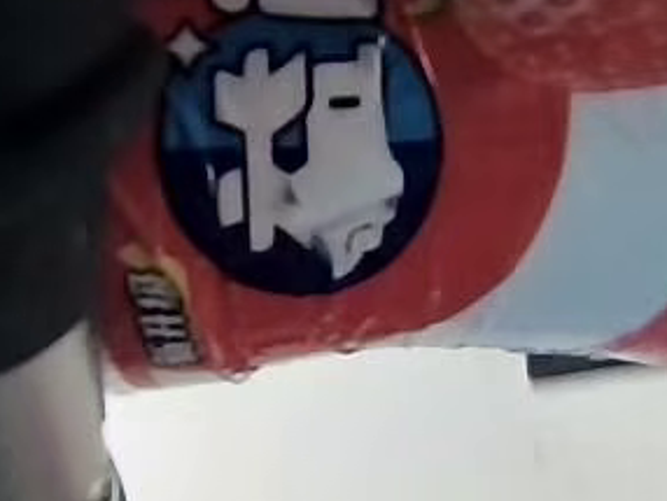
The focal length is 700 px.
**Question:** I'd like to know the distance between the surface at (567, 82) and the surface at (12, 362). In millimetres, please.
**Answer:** 68

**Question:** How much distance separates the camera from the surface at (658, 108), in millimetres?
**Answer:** 87

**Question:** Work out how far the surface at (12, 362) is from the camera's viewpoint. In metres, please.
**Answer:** 0.066

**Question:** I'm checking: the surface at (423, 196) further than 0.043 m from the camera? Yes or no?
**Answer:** yes

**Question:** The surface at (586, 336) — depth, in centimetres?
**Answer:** 9.8

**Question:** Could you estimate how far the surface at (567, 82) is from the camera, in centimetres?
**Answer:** 8.6

